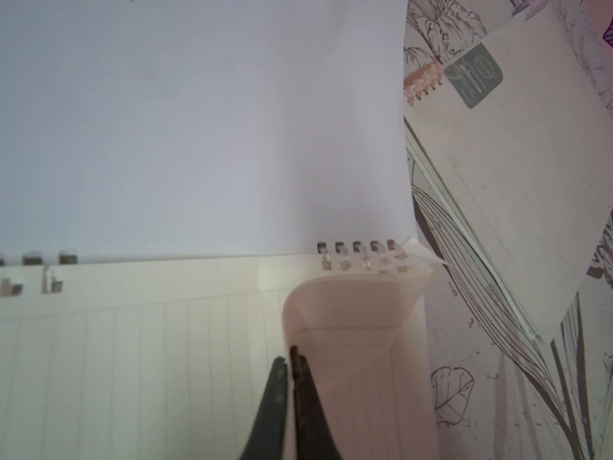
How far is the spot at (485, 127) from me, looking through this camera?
20.0 centimetres
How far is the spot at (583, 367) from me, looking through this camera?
20.7 centimetres
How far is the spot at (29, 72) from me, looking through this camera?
9.5 centimetres
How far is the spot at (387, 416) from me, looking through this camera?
13.5 centimetres
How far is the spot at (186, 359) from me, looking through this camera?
10.0 centimetres
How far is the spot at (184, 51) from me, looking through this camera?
11.9 centimetres
